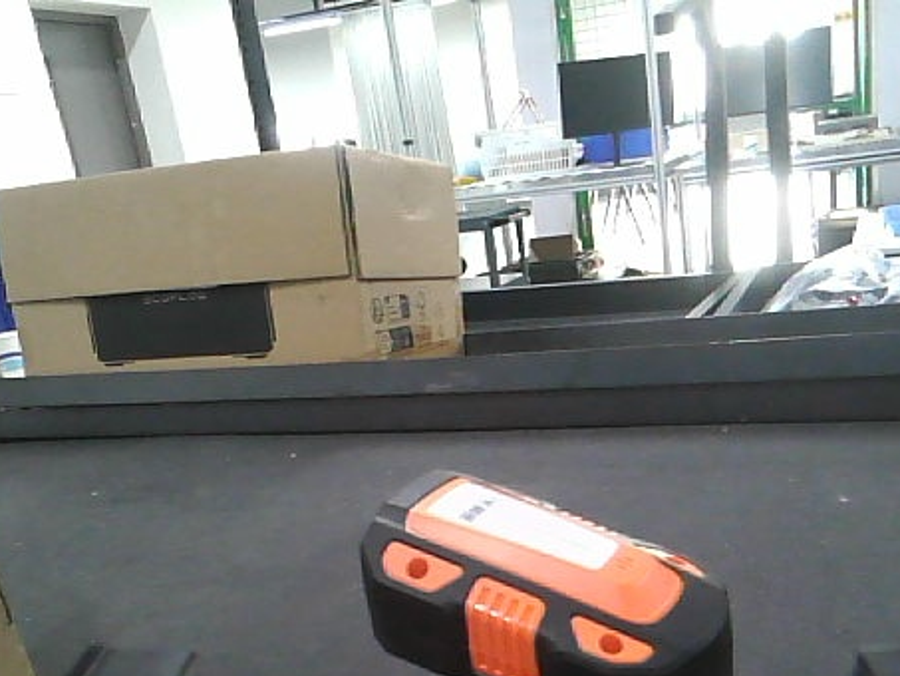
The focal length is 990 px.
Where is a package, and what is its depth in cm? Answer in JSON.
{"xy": [308, 257], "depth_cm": 103.4}
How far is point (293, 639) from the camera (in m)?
0.631
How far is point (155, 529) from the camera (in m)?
0.858
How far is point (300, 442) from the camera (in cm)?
104.7
